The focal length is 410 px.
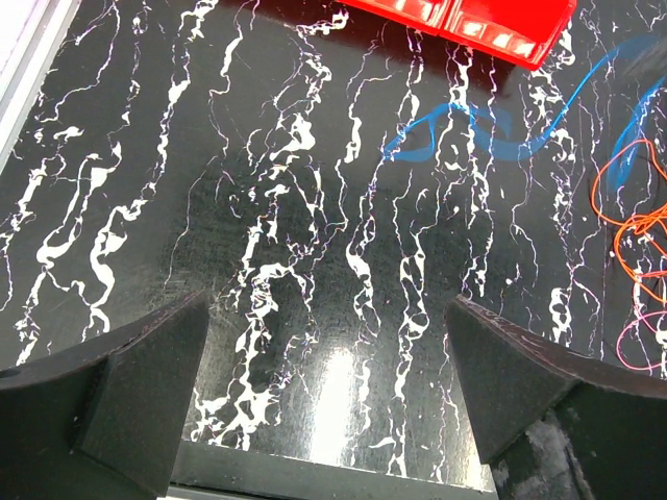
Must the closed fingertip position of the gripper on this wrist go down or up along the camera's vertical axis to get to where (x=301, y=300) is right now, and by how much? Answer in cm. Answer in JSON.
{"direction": "down", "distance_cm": 2.3}

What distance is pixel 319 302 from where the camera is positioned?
14.53 inches

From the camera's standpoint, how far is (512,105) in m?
0.462

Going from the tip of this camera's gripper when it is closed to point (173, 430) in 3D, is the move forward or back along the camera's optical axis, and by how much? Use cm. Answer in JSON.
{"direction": "back", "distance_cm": 3.1}

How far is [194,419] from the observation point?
0.328 m

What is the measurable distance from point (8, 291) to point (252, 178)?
218 millimetres

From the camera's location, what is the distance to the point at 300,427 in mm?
343

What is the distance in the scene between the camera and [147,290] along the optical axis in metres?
0.342

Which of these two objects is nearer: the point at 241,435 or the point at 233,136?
the point at 241,435

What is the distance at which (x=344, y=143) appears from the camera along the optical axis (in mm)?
409

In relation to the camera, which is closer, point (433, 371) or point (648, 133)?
point (433, 371)

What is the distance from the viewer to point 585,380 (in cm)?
7.4

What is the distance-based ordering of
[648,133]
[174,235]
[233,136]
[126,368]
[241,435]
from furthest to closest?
[648,133] > [233,136] > [174,235] > [241,435] > [126,368]

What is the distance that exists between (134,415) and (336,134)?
35.6cm

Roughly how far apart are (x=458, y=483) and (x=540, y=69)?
1.528 feet

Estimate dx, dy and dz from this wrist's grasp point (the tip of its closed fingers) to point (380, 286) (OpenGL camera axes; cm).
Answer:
(4.5, -1.2, -23.4)

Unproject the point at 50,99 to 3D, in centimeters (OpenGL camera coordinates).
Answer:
(-25.6, 13.9, -36.1)

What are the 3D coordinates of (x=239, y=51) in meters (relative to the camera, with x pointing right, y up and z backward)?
(-0.097, 0.205, -0.409)

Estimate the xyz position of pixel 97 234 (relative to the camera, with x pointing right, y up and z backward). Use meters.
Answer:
(-0.203, 0.016, -0.344)

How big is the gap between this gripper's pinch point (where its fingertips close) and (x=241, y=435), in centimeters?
23.7

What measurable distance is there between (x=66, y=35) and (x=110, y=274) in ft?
0.768

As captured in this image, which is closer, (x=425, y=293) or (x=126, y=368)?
(x=126, y=368)

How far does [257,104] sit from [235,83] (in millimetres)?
31

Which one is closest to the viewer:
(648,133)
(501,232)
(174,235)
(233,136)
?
(174,235)

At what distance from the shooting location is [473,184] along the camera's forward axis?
429mm

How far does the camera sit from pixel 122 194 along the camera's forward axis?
0.355 metres

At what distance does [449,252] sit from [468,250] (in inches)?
0.83
